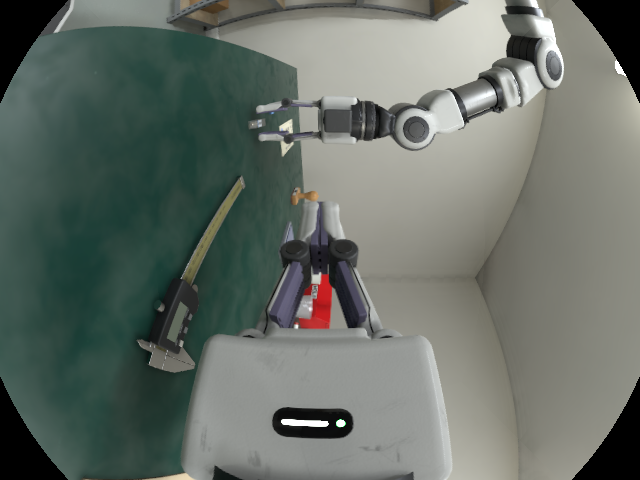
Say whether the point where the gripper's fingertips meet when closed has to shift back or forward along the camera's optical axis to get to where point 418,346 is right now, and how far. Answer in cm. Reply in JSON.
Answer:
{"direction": "back", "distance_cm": 8.7}

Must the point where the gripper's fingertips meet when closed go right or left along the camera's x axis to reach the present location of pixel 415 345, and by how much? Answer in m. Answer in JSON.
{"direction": "right", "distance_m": 0.027}

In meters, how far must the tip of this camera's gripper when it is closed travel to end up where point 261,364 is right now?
0.099

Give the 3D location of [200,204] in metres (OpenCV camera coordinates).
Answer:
(-0.122, -0.036, 0.188)

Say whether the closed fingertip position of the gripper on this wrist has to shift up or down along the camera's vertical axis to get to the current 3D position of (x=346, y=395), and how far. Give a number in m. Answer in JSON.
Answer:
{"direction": "down", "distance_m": 0.046}

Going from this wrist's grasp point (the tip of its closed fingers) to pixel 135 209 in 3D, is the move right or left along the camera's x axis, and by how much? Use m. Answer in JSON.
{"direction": "left", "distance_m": 0.130}

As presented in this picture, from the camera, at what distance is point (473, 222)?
1.555 metres

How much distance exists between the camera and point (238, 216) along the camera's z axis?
0.278 metres

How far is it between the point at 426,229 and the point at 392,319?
863 mm

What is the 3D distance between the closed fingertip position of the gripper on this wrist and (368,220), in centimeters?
160.5

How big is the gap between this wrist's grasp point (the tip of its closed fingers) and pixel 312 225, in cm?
2.0

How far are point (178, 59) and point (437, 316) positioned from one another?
2.225 meters

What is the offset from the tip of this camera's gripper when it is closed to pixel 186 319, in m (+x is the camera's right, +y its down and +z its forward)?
(-0.116, 0.077, 0.011)

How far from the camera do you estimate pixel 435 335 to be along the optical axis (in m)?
1.561

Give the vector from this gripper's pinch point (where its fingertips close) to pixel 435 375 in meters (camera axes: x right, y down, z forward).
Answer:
(0.031, 0.045, -0.094)

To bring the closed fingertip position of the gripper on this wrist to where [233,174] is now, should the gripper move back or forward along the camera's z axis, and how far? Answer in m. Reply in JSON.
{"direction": "forward", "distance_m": 0.116}

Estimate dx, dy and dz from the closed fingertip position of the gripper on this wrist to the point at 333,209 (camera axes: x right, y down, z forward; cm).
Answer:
(0.8, -1.1, -0.6)

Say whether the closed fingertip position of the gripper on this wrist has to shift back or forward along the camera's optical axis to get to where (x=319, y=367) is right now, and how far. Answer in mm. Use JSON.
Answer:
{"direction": "back", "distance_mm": 89}

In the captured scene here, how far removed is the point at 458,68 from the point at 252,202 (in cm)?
153.1

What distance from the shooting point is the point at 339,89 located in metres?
1.062
